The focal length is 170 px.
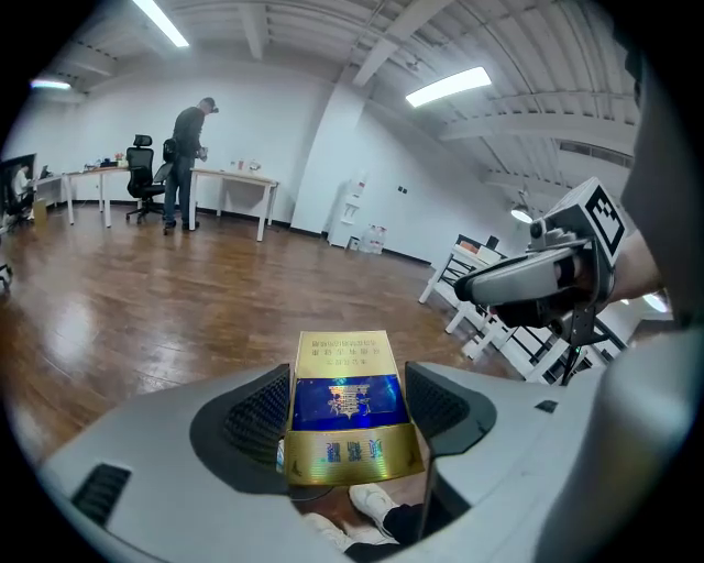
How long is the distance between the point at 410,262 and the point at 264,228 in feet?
9.902

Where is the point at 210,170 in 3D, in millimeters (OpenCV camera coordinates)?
(-1541, -1210, 1298)

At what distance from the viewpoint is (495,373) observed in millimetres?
1126

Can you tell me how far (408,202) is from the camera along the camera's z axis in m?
3.146

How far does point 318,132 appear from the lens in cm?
197.8

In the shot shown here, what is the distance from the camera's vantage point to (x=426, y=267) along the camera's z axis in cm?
375.4

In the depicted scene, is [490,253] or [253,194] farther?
[253,194]

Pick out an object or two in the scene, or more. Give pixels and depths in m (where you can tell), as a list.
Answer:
- box [343, 378]: 0.089 m
- person [186, 165]

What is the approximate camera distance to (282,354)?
76.9 cm

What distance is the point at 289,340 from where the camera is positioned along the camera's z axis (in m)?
0.862

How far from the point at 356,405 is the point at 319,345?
4.2 cm

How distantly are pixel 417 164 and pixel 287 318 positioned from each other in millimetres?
3506

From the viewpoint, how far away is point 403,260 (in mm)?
3602

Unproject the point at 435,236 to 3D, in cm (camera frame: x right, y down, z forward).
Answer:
(200.3, -108.9, 375.5)

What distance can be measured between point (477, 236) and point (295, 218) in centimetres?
489.1

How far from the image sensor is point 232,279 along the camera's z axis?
1.110 metres

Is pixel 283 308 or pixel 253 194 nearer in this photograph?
pixel 283 308

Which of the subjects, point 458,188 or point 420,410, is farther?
point 458,188
